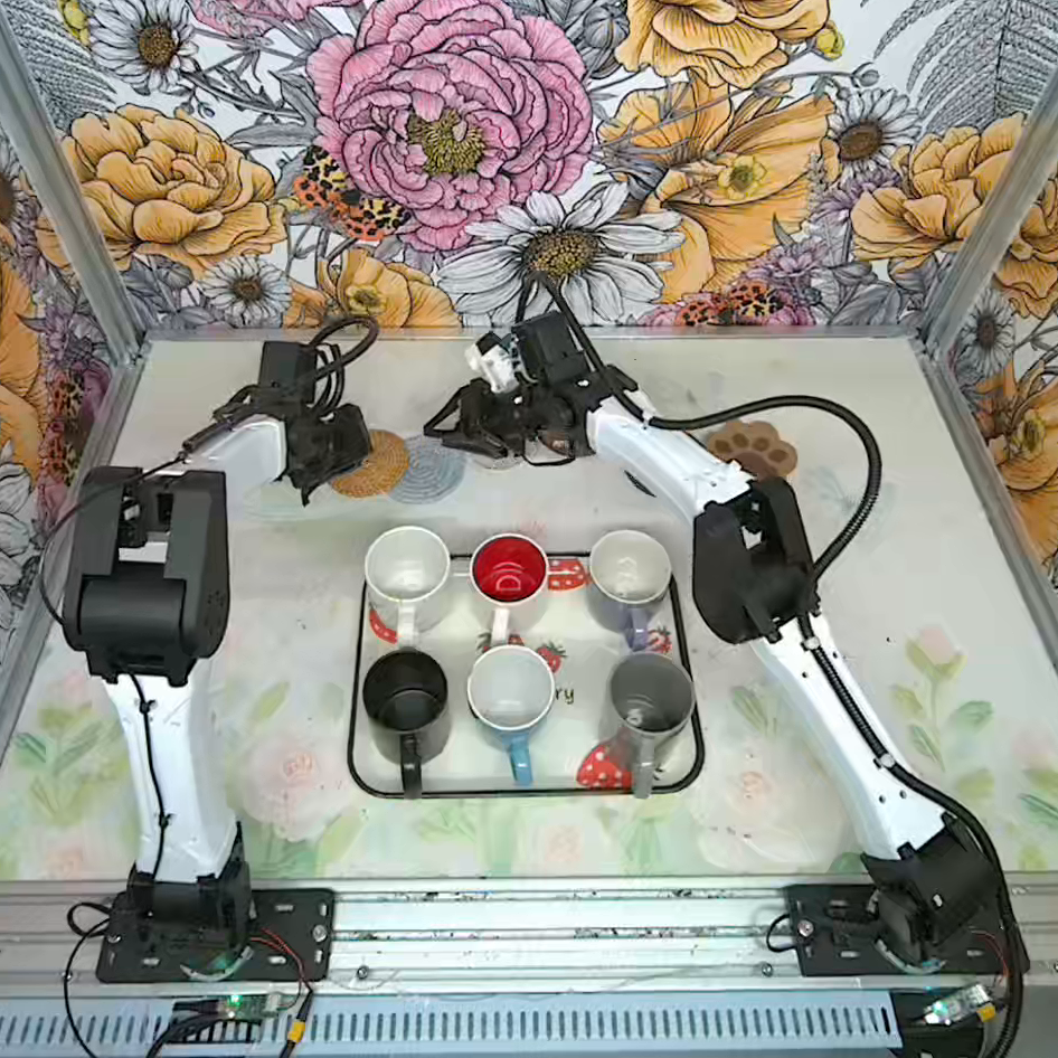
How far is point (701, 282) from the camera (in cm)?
123.3
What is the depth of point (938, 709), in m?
0.891
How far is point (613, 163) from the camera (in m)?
1.078
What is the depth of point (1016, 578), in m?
1.002
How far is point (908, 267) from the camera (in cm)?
121.6
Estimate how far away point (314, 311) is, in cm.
127.1
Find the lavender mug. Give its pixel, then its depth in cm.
(635, 566), 93.4 cm
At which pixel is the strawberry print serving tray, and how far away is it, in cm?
(561, 704), 89.2 cm
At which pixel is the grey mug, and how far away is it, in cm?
(650, 699), 86.0 cm
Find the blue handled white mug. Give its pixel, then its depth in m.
(510, 689), 0.859 m
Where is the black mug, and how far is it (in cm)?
(405, 699), 87.5 cm
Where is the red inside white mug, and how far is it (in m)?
(509, 572), 0.965 m
